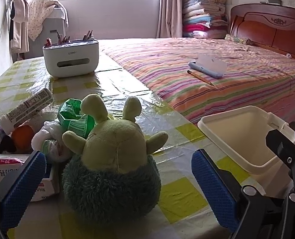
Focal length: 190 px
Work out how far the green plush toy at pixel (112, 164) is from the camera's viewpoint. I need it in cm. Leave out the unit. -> 15.5
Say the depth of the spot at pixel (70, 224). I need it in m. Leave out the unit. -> 0.169
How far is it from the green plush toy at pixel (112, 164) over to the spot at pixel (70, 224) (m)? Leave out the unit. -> 0.094
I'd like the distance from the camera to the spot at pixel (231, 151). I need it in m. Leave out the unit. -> 0.281
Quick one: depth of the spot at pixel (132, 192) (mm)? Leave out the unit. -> 147
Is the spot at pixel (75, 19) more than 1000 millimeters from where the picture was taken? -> yes
